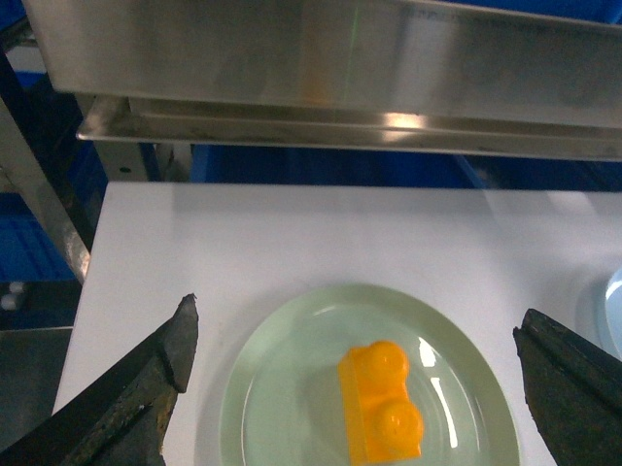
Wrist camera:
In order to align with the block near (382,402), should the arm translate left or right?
Right.
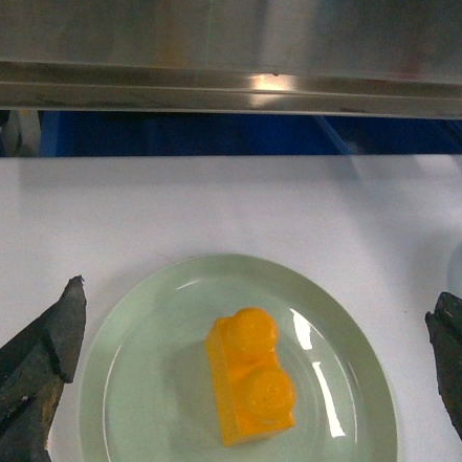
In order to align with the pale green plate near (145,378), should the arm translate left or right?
Left.
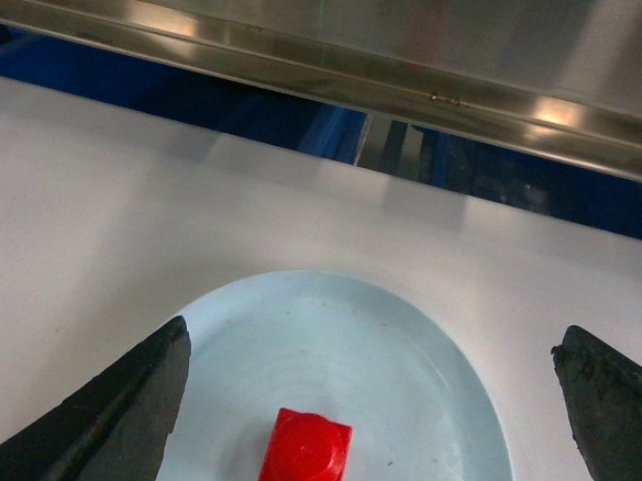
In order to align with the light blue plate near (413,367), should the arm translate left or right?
Right.
